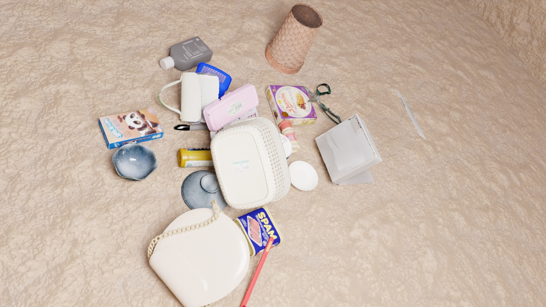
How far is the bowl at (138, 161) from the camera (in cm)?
101.5
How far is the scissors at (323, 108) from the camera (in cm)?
143.0
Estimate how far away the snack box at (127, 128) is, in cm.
108.1
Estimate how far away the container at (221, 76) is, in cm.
123.2
